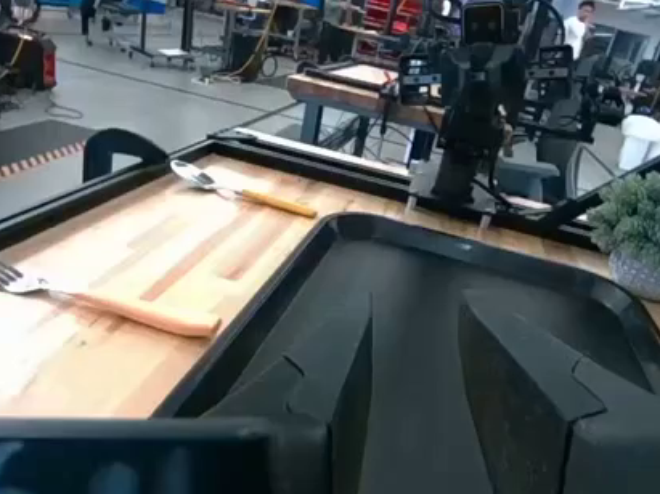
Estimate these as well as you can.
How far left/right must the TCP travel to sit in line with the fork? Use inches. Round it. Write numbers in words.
left by six inches
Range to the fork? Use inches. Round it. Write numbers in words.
fifteen inches
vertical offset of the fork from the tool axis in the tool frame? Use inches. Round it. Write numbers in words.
down by six inches
